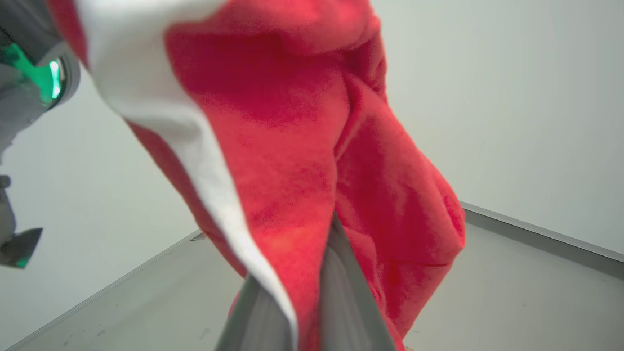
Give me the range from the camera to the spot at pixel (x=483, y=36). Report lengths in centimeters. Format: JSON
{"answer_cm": 56.7}
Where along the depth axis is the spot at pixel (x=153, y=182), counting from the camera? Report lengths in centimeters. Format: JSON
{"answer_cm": 66.5}
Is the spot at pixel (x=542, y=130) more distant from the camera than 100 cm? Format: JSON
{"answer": false}
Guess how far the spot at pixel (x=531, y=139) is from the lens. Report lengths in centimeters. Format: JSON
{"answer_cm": 60.0}
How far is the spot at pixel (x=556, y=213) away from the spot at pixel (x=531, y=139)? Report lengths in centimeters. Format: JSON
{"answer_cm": 18.0}
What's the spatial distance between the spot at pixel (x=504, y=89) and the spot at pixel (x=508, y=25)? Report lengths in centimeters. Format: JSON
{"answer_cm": 12.6}
